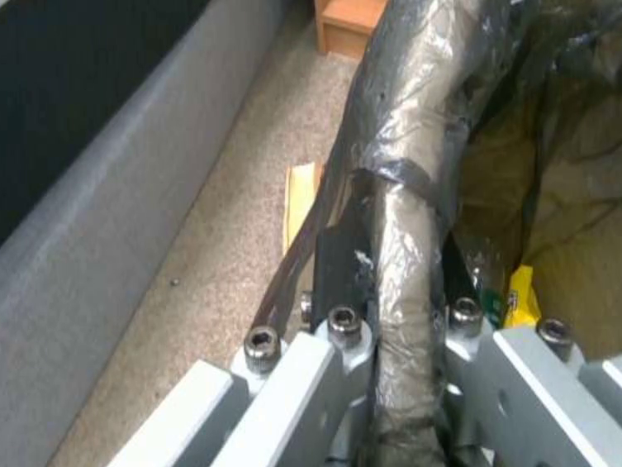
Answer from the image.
**Out of point 287,15 and point 30,409, which is closer in?**
point 30,409

**Let me know the depth of point 13,212. I need it in centimeters. A rough figure will do. Number only.**
38

**what is distance of point 111,12 to the camera
I need it in centimeters. A rough figure will do. Number only.**
41

**Is point 102,265 at less than 100 centimeters from the camera? Reply YES or NO.**
YES

**Can you tell how far point 81,133 is from the camera (centimeters)? A rough figure will do. Number only.**
42

**If you stretched a string from point 30,409 straight to point 102,265, how long would it be (centimeters)? A rough figure will do. Number only.**
13

**Depth of point 30,449 from the viewer (centimeters)? A rough figure will do. Number only.**
46

